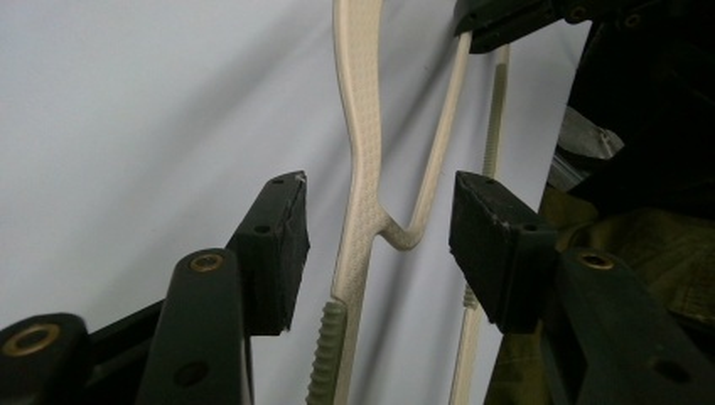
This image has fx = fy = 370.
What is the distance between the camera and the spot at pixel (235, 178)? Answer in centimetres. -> About 18.0 centimetres.
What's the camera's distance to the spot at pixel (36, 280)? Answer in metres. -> About 0.137 metres.
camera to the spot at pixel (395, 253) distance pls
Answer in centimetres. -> About 20.0 centimetres.
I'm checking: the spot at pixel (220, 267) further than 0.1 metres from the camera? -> Nope.
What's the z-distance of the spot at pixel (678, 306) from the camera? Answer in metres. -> About 0.220 metres.
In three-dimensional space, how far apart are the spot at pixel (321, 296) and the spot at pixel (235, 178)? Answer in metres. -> About 0.071 metres.
